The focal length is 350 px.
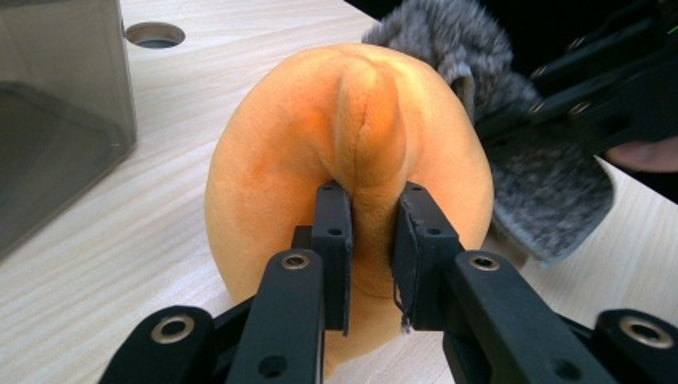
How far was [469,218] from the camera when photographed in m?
0.117

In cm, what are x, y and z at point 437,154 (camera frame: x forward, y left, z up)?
(10.8, -3.1, 1.1)

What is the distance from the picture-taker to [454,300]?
0.071 meters

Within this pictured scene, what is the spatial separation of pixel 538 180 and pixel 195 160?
204 millimetres

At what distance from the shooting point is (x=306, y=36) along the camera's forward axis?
37.1 cm

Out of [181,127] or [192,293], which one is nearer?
[192,293]

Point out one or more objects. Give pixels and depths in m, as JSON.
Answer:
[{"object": "orange plush", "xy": [352, 136], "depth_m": 0.088}]

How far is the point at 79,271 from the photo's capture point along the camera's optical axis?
0.548 ft

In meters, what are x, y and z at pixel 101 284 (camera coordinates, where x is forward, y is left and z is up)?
(0.166, 0.114, -0.045)

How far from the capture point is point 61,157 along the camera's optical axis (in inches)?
6.79

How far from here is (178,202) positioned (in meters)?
0.204

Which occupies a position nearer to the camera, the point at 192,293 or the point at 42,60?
the point at 42,60

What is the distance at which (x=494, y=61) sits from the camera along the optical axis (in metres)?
0.163

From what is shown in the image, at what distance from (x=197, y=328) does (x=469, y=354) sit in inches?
1.97

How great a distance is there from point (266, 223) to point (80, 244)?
5.19 inches

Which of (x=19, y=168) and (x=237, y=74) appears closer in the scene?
(x=19, y=168)

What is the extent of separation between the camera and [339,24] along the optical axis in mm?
406
